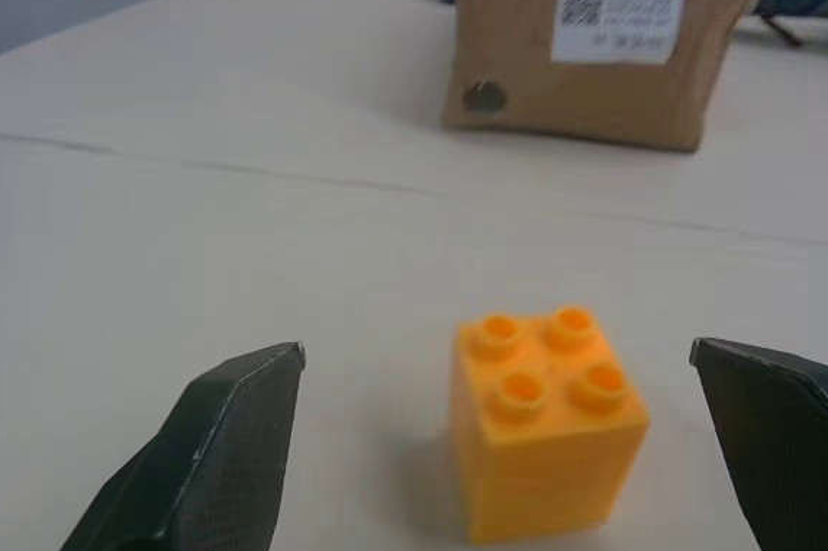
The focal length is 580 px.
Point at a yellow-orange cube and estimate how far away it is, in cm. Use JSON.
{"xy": [548, 419], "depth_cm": 10.8}
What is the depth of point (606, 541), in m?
0.125
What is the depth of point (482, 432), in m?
0.107
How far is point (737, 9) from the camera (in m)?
0.250
